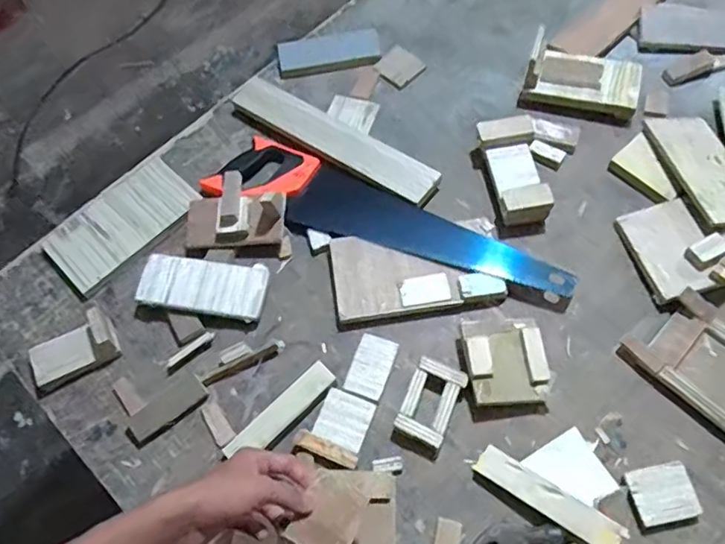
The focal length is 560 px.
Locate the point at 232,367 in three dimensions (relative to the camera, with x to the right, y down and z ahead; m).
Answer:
(-0.166, 0.122, 0.715)

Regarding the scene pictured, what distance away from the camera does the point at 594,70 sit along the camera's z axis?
84.9 centimetres

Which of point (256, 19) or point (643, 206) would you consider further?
point (256, 19)

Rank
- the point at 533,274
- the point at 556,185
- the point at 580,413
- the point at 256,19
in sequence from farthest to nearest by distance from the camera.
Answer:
the point at 256,19, the point at 556,185, the point at 533,274, the point at 580,413

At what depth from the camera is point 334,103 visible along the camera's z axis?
904 millimetres

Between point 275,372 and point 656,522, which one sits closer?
point 656,522

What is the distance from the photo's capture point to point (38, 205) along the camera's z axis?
2.103m

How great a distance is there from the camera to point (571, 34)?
36.26 inches

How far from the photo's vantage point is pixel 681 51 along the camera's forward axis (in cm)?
90.9

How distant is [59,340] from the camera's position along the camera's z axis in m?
0.747

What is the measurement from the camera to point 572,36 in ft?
3.020

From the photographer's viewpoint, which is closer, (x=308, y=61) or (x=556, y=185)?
(x=556, y=185)

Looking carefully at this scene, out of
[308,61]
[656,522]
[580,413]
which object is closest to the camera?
[656,522]

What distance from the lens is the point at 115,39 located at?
232.4 centimetres

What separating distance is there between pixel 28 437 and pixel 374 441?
4.502 ft

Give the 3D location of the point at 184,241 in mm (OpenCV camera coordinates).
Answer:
(-253, -44, 799)

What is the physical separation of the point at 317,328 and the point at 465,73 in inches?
19.74

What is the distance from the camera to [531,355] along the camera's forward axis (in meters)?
0.666

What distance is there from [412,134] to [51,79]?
1935 millimetres

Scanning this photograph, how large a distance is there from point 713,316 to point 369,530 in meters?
0.490

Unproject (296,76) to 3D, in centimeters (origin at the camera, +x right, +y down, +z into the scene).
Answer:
(-11.2, -33.4, 96.1)

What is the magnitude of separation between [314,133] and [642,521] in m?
0.641

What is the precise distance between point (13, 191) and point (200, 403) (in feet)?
5.815
